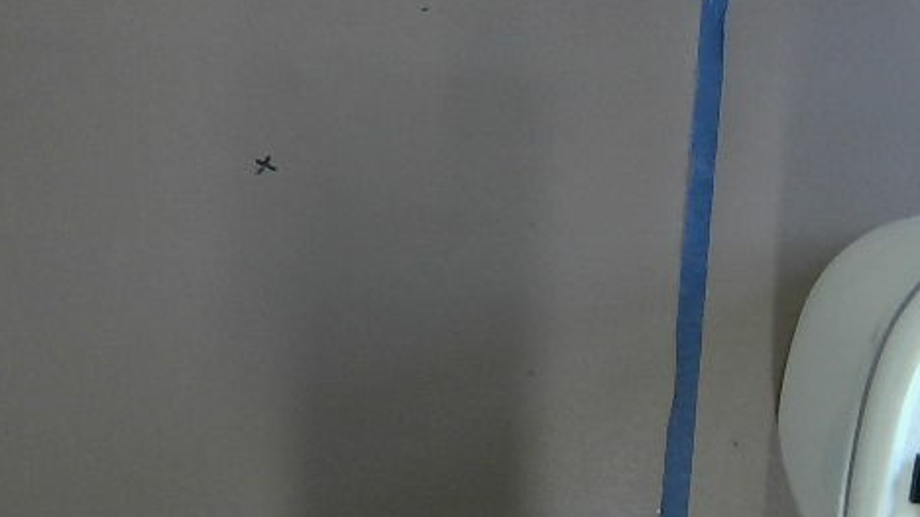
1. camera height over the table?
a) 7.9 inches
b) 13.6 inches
b
